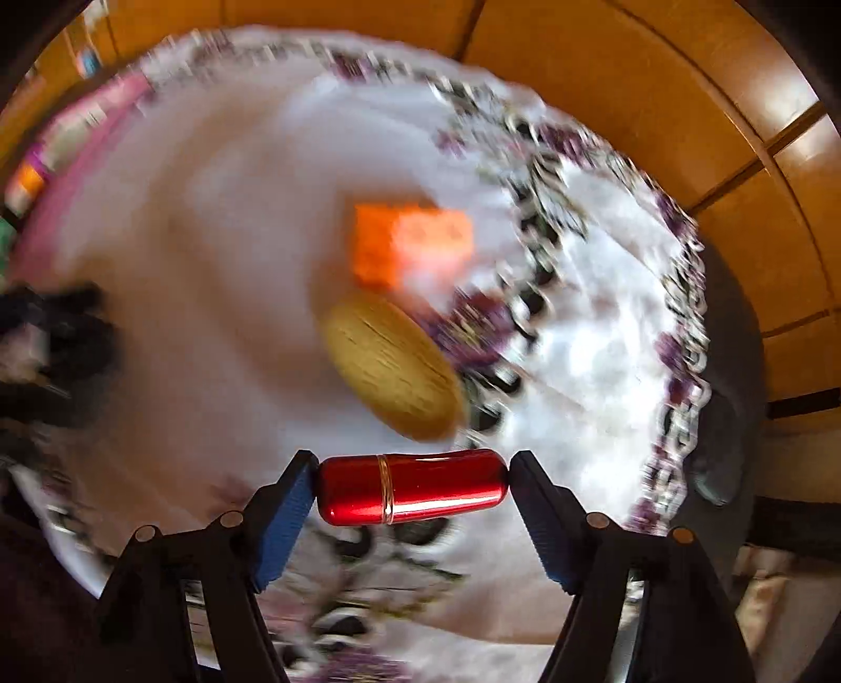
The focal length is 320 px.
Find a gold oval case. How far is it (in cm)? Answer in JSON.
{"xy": [392, 368], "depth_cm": 13.7}
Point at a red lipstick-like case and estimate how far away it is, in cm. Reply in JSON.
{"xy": [421, 486], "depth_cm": 9.6}
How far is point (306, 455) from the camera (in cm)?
10.5
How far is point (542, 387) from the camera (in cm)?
17.6
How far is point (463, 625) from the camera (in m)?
0.136
